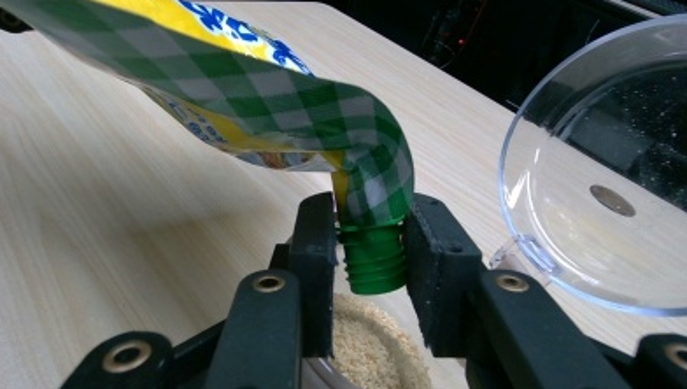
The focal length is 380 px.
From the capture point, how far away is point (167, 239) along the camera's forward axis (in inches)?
8.61

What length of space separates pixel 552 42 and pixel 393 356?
2011 mm

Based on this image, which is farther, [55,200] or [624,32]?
[55,200]

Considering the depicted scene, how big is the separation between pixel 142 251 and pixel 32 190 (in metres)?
0.079

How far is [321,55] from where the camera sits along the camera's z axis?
0.493 metres

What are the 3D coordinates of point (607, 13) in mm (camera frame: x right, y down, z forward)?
(821, -566, 1203)

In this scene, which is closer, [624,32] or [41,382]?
[624,32]

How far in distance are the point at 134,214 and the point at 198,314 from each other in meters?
0.079

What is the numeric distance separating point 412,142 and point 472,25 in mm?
2085

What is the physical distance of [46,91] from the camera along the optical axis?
0.938ft

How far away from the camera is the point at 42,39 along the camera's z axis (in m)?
0.339

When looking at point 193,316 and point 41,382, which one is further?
point 193,316

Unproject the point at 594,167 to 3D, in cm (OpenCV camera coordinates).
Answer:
(8.2, -0.9, 12.6)

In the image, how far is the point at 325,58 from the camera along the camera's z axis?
48.5cm

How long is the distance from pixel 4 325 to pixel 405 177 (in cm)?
18.7

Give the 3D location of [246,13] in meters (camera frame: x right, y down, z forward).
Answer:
(-0.136, -0.254, 0.531)

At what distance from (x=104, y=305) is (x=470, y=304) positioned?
0.177 meters

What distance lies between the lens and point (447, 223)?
90 millimetres

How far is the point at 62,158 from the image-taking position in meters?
0.241

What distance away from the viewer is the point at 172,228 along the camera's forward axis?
0.225 metres

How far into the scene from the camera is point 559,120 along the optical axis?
13.0 centimetres

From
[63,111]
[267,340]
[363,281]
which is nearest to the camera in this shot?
[267,340]

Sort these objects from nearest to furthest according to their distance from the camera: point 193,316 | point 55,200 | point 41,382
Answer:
point 41,382 → point 193,316 → point 55,200
